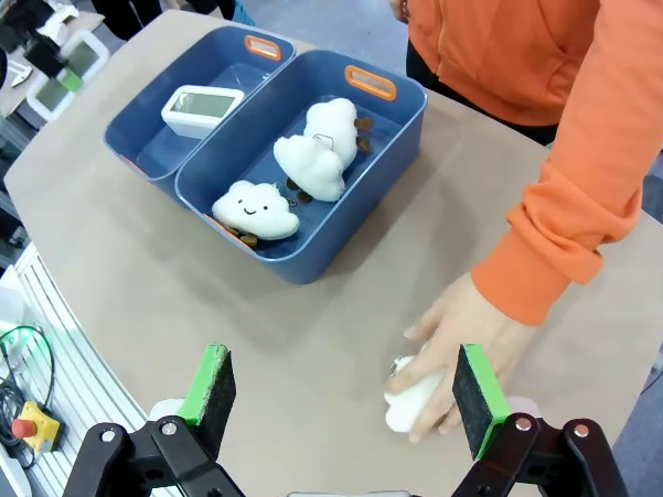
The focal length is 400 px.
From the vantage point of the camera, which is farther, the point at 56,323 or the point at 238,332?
the point at 56,323

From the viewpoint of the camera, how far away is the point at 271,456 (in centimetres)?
39.2

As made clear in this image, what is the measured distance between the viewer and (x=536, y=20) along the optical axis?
1.191 ft

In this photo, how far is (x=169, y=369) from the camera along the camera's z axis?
0.455m

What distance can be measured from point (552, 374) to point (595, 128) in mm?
259

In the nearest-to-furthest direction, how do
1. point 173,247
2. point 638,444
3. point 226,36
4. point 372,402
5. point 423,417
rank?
1. point 423,417
2. point 372,402
3. point 173,247
4. point 226,36
5. point 638,444

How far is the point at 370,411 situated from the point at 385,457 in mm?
53

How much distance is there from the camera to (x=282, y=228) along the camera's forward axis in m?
0.453

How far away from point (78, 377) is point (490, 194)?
0.768 metres

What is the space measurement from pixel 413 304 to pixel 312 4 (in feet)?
7.673

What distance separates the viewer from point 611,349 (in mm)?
365

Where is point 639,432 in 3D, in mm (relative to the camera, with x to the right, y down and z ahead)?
(1051, 618, 959)

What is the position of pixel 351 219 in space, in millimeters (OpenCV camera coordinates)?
(22, -32, 446)

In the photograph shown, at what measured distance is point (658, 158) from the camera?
1315mm

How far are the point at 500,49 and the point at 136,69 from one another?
0.726 m

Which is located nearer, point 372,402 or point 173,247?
point 372,402

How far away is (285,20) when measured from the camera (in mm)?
2134

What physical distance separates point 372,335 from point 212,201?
277 millimetres

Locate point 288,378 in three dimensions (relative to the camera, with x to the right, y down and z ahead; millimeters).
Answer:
(-48, 144, 426)

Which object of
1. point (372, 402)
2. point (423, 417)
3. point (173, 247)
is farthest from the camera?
point (173, 247)

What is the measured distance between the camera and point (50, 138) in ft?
2.383

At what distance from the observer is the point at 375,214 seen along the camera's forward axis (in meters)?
0.490

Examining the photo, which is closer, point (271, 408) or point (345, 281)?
point (271, 408)
